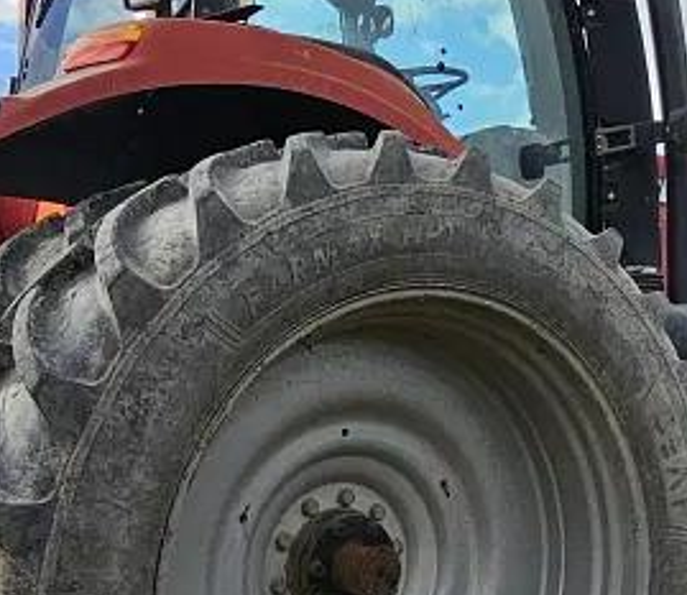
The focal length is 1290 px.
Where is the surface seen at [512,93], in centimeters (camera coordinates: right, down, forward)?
(47, -57, 359)

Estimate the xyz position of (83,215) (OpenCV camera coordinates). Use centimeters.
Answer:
(-48, -15, 239)

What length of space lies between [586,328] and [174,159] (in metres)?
0.93

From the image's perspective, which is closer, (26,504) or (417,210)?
(26,504)

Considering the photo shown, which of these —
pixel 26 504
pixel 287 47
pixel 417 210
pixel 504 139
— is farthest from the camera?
pixel 504 139

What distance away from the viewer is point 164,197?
82.3 inches

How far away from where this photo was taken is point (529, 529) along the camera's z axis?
2.47 m

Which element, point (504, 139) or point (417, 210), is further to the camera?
point (504, 139)

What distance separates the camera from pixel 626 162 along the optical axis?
12.2 feet

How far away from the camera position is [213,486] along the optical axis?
211cm

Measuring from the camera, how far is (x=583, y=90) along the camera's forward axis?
12.2 feet

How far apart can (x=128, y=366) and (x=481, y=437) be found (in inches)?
33.6

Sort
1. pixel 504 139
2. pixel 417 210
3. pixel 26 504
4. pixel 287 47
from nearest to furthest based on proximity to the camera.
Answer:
1. pixel 26 504
2. pixel 417 210
3. pixel 287 47
4. pixel 504 139

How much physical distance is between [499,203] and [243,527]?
0.72m

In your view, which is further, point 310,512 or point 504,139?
point 504,139

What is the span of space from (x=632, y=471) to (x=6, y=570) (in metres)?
1.17

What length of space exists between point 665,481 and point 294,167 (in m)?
0.93

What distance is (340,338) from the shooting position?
2.30m

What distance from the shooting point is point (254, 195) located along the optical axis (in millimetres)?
2061

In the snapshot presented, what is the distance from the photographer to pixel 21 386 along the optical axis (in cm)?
185

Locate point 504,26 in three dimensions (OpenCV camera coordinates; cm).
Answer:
(45, -75, 358)

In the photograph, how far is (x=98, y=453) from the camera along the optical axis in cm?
178

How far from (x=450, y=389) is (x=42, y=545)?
936 mm
